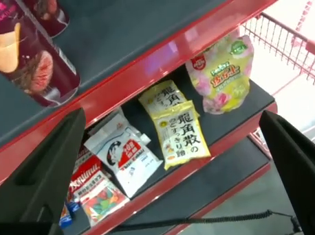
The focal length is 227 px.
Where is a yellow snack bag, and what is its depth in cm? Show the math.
Pixel: (182, 133)
Edges: (160, 140), (200, 128)
Size in the image = √((200 − 160)² + (140 − 128)²) = 42 px
Actual size ≈ 12.3 cm
Depth = focal length × actual size / size in the image = 227 × 12.3 / 42 = 66.5 cm
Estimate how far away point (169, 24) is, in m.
0.283
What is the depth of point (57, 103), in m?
0.266
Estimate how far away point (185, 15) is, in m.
0.282
